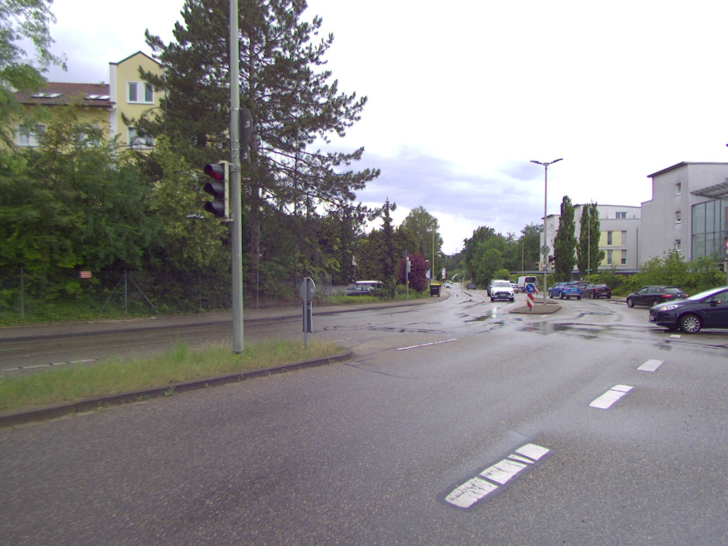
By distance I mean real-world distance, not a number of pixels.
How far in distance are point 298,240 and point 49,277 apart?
35.7 ft

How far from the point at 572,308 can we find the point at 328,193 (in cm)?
1558

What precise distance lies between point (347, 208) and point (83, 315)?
11456mm

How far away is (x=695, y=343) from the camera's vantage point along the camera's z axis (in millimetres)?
11188

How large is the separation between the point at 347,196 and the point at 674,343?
42.5ft

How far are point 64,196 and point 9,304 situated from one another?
366cm

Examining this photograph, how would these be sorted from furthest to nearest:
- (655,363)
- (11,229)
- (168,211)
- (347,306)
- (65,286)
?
1. (347,306)
2. (168,211)
3. (65,286)
4. (11,229)
5. (655,363)

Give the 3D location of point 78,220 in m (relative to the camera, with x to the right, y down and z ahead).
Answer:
(-9.10, -1.61, 14.22)

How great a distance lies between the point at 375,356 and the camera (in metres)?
8.66

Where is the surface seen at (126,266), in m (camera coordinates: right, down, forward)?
(-8.14, -0.22, 15.30)

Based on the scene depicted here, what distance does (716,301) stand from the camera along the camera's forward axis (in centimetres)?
1374

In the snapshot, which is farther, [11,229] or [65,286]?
[65,286]

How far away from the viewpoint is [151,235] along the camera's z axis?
16334 mm

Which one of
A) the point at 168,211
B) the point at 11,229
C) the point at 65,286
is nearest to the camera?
the point at 11,229

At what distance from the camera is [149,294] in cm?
1773

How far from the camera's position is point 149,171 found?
22171mm

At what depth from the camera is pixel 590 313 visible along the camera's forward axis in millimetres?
21415

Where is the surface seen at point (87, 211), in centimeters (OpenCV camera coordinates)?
(-1016, -216, 1639)

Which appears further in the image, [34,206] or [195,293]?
[195,293]

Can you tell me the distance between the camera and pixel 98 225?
1512cm

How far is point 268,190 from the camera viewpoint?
751 inches

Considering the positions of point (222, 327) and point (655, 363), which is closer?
point (655, 363)

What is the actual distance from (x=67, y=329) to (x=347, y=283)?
1557 inches
